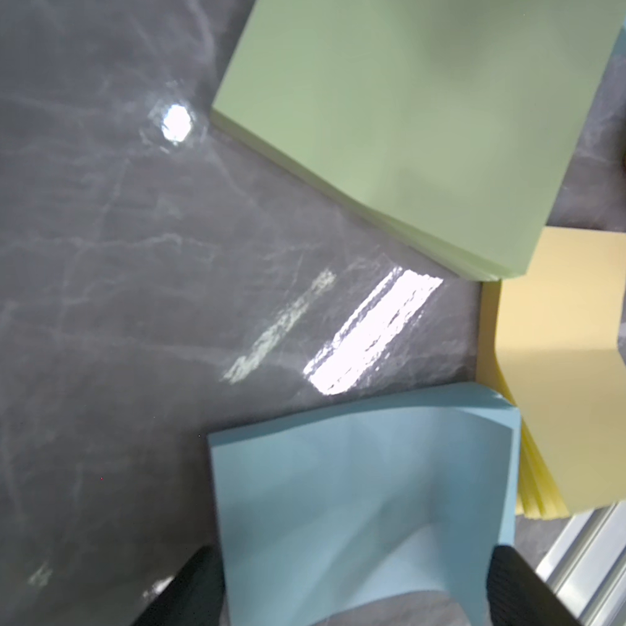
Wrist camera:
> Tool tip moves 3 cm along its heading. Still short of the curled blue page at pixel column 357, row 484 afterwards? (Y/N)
N
